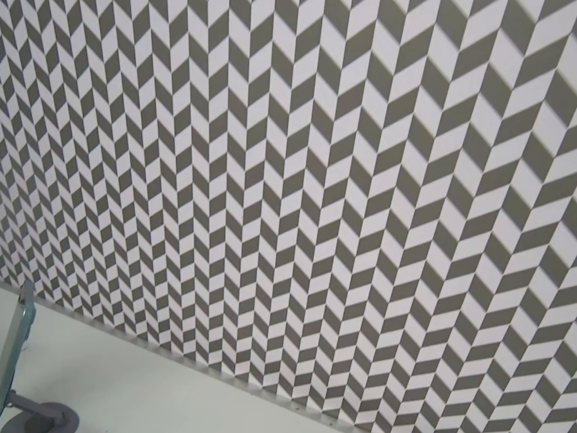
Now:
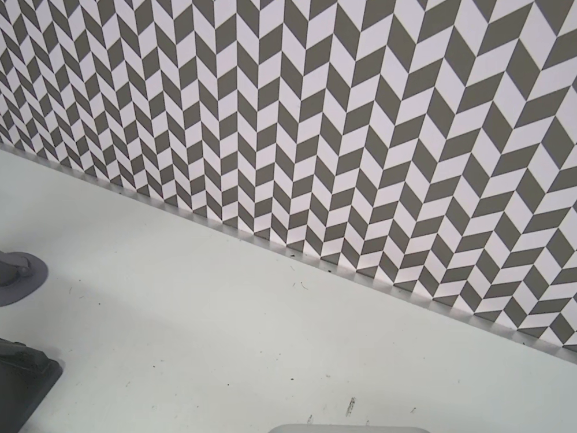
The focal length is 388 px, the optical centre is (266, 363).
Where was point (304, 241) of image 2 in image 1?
[308, 397]
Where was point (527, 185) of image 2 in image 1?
[494, 370]
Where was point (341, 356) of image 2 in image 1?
out of view
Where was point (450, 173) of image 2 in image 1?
[430, 356]
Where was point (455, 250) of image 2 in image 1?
[441, 415]
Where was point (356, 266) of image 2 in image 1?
[354, 421]
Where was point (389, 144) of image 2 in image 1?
[379, 331]
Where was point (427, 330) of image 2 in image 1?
out of view
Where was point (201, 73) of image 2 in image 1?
[225, 268]
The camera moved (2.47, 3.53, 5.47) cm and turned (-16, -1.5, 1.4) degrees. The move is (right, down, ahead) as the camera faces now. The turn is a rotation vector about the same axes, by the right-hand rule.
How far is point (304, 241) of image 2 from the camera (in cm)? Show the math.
In image 1: (308, 397)
Lens distortion: small, but non-square pixels can throw off triangulation
Depth by eye ≈ 50.3 cm
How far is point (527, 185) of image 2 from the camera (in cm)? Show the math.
In image 1: (494, 370)
Lens distortion: small, but non-square pixels can throw off triangulation
Depth by eye ≈ 35.3 cm
